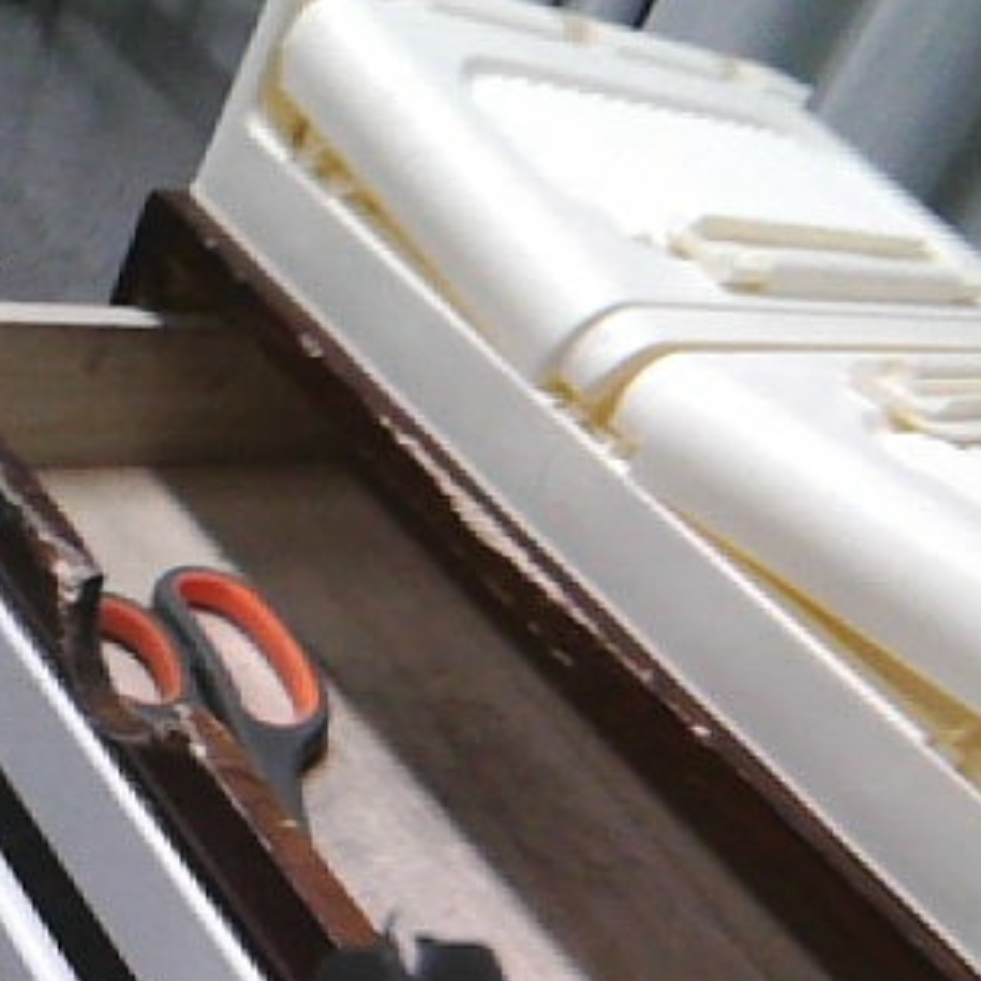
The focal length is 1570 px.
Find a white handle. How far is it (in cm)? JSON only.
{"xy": [165, 931], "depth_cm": 28.3}
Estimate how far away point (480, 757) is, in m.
0.434
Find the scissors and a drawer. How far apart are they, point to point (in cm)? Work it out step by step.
Scissors: at (201, 615), depth ≈ 43.6 cm
Drawer: at (522, 792), depth ≈ 42.8 cm
Gap in the image plane ≈ 10.1 cm
Depth gap = 43.6 - 42.8 = 0.8 cm
Distance = √(gap in the image plane² + depth gap²) = √(10.1² + 0.8²) = 10.1 cm
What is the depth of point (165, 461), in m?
0.492
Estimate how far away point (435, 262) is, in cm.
38.2
